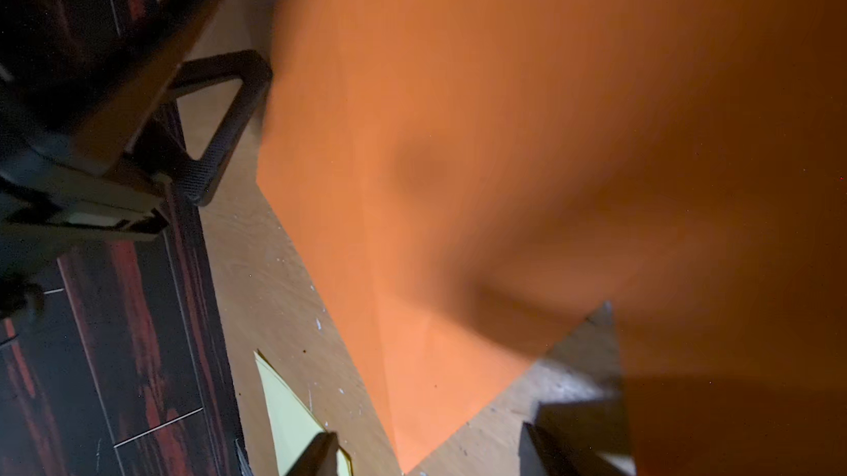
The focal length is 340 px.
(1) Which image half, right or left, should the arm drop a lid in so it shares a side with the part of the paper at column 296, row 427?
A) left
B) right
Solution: A
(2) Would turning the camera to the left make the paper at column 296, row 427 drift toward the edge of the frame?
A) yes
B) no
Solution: B
